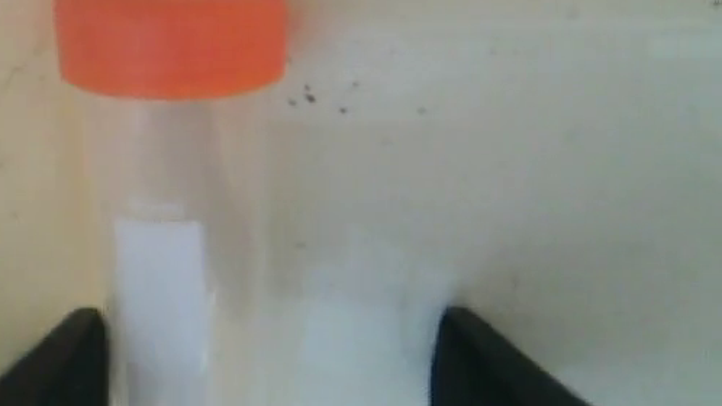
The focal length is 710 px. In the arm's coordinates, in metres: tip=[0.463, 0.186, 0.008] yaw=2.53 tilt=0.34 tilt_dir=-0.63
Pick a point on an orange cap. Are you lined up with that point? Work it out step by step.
Orange cap: pixel (174, 36)
Spot straight below the gripper: (298, 326)
Offset right in the image ≈ -0.008 m
Offset up in the image ≈ 0.057 m
Image right, in the arm's axes = (cos(yaw), sin(yaw)) = (cos(2.53), sin(2.53)) = (-0.819, 0.574)
Image up, in the arm's axes = (-sin(yaw), cos(yaw)) = (-0.574, -0.819)
Move = offset right * image right + offset up * image up = -0.008 * (-0.819, 0.574) + 0.057 * (-0.574, -0.819) = (-0.026, -0.051) m
Target = tip + move = (0.463, 0.186) + (-0.026, -0.051) = (0.437, 0.135) m
Length of the move = sqrt((-0.026)^2 + (-0.051)^2) = 0.057 m
Lined up (within 0.02 m)? 0.057 >= 0.02, so no
